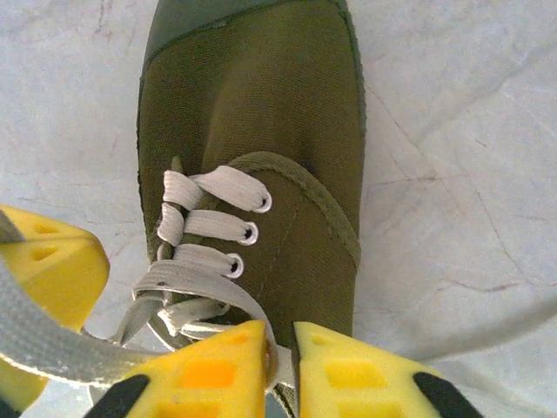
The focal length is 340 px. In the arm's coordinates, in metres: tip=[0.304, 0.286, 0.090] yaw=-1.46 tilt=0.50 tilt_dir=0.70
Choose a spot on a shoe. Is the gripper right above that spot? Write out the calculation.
Shoe: pixel (252, 112)
Going straight down, the gripper lands at: (280, 338)
Error right in the image ~ -0.017 m
Error up in the image ~ 0.068 m
Image right, in the arm's axes = (cos(yaw), sin(yaw)) = (cos(-1.46), sin(-1.46)) = (0.111, -0.994)
Image up, in the arm's axes = (-sin(yaw), cos(yaw)) = (0.994, 0.111)
Move = error right * image right + error up * image up = -0.017 * (0.111, -0.994) + 0.068 * (0.994, 0.111) = (0.066, 0.024) m
New position = tip + move = (0.304, 0.286) + (0.066, 0.024) = (0.370, 0.310) m
Length of the move = sqrt(0.066**2 + 0.024**2) = 0.070 m
Lined up (within 0.02 m)? 0.070 >= 0.02, so no
